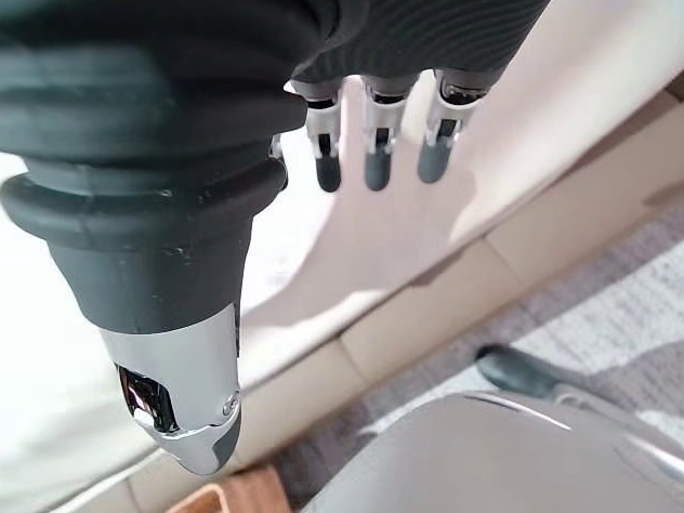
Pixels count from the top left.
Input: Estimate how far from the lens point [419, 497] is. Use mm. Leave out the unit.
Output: 126
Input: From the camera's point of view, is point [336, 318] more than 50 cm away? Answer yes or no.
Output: No
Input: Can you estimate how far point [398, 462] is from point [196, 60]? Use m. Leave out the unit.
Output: 0.171
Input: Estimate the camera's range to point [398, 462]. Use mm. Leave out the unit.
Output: 156
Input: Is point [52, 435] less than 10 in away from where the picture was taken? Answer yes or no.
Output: No
